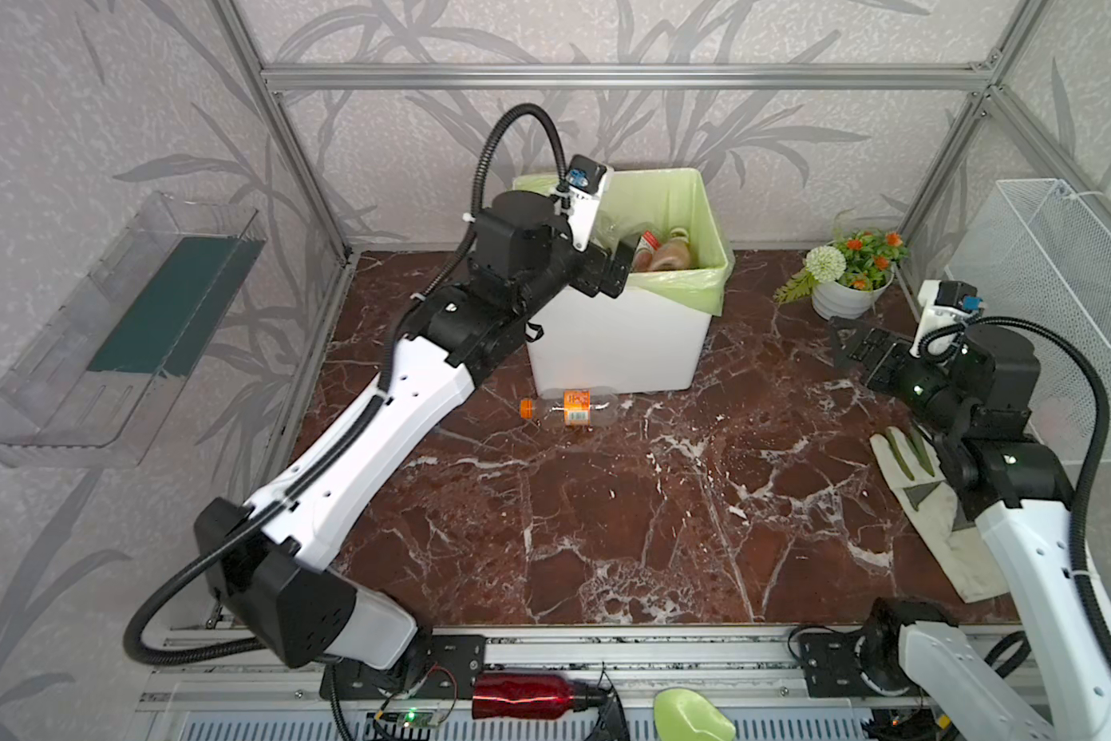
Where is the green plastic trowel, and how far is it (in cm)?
(681, 715), 71.5 cm
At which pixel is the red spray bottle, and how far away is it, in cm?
(496, 695), 68.9 cm
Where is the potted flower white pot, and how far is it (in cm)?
(829, 274), 100.2 cm
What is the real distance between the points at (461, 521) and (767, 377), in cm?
56.6
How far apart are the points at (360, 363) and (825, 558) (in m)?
0.826
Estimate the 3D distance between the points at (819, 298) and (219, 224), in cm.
101.4
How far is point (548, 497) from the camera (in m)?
0.899
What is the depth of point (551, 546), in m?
0.854
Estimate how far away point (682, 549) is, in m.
0.852
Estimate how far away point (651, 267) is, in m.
0.845
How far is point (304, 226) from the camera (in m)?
1.148
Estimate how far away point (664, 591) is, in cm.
81.5
